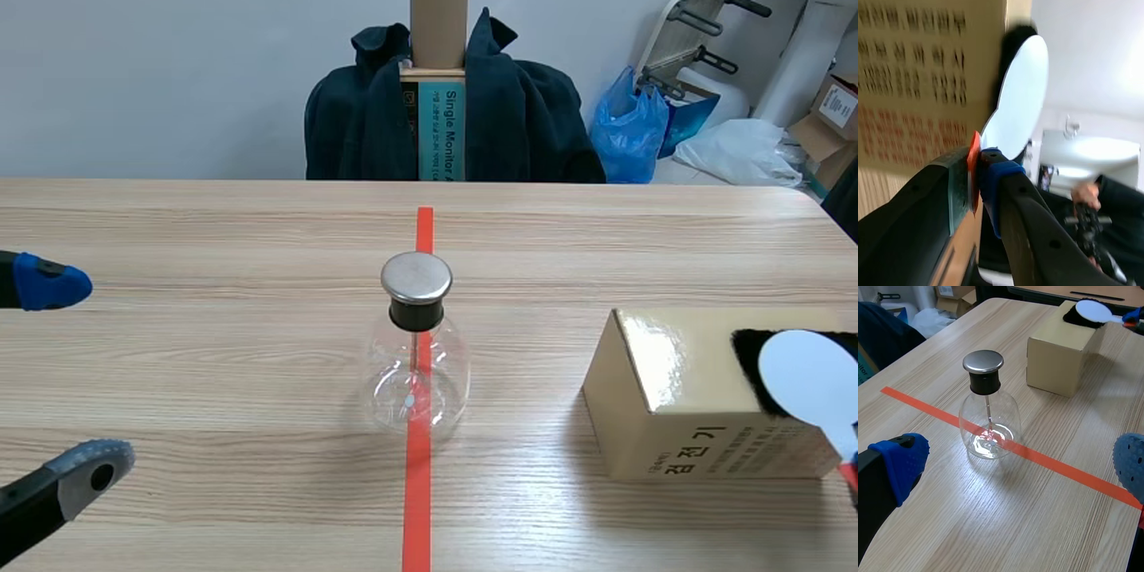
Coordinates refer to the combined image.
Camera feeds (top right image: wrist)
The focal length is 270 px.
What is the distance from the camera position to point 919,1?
0.123 meters

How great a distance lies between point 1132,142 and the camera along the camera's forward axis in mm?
2417

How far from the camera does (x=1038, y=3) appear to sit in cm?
143.2

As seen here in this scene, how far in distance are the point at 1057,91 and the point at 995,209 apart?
7.458 feet

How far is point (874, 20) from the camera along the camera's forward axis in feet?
0.432

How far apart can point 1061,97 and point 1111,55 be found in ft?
2.327

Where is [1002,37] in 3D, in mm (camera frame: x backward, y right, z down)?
(-123, 1, -47)

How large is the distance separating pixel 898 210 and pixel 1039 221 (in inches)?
1.52

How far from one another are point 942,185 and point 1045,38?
175.0 cm

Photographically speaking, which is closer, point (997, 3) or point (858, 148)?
point (997, 3)

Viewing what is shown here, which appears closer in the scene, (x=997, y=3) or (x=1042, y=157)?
(x=997, y=3)

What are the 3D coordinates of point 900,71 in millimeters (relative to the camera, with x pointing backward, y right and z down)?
(-143, -52, -37)

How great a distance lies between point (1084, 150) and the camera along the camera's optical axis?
2747 mm

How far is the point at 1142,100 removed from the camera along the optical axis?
2100 millimetres

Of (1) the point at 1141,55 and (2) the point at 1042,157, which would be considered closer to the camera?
(1) the point at 1141,55

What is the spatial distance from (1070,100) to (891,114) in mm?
2335

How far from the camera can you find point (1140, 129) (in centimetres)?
242.6

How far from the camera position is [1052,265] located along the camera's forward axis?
0.059 m

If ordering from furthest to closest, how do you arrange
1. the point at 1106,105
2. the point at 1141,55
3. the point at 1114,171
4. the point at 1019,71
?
the point at 1114,171 → the point at 1106,105 → the point at 1141,55 → the point at 1019,71

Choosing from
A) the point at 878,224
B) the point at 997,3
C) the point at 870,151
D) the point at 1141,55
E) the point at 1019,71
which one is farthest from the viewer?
the point at 1141,55

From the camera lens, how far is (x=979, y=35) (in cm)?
12.5

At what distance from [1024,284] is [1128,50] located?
1806 millimetres

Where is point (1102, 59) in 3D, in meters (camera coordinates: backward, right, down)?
(-1.749, 0.654, -0.538)
